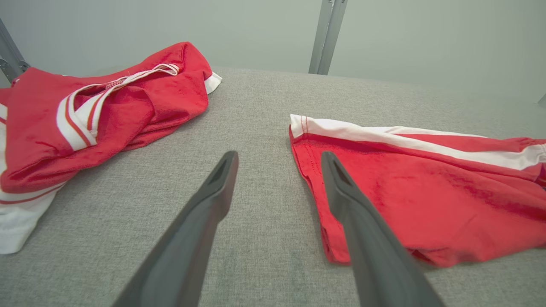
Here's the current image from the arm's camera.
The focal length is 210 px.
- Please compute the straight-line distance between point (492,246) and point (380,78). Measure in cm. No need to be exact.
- 71 cm
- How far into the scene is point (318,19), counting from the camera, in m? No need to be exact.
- 0.63 m
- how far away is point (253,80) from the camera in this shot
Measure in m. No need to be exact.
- 0.37 m
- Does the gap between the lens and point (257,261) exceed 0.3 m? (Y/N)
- N
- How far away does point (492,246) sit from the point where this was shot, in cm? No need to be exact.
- 16 cm
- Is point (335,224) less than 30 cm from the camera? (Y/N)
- Y
